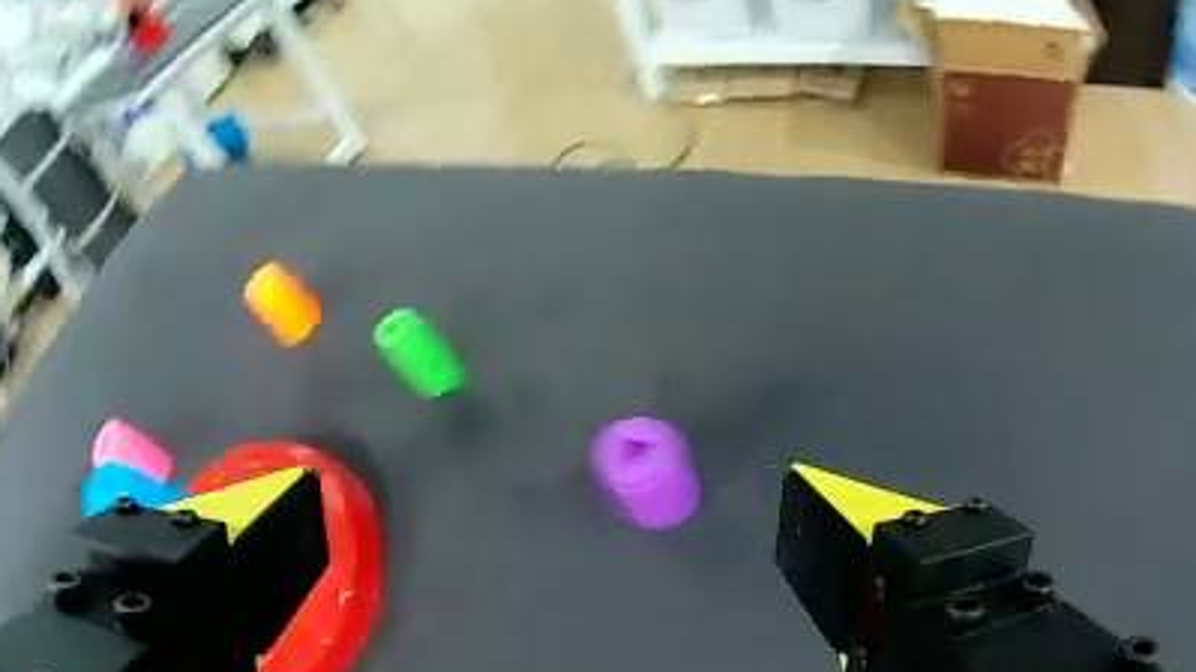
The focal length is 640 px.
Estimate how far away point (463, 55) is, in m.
2.554
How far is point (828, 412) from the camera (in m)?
0.283
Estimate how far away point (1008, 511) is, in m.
0.215
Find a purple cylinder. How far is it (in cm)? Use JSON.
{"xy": [645, 469], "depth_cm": 23.9}
